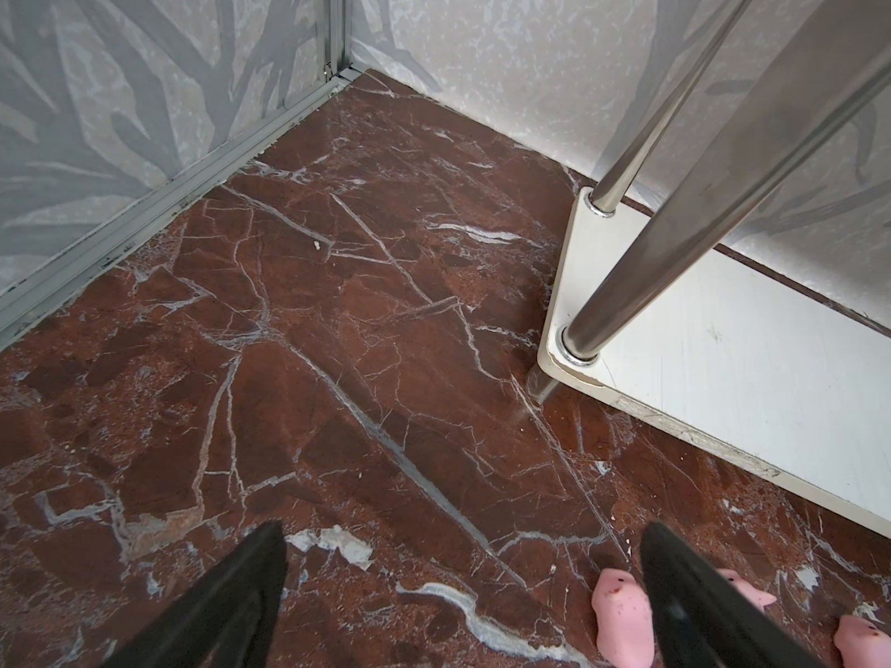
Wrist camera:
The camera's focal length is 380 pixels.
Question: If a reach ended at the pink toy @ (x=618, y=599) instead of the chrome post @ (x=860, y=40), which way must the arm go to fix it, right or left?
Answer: Right.

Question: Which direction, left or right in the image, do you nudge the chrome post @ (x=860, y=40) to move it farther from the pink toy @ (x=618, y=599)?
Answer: Right.

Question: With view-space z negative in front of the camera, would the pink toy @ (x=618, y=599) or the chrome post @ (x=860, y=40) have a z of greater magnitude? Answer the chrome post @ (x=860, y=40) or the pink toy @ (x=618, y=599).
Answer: The pink toy.

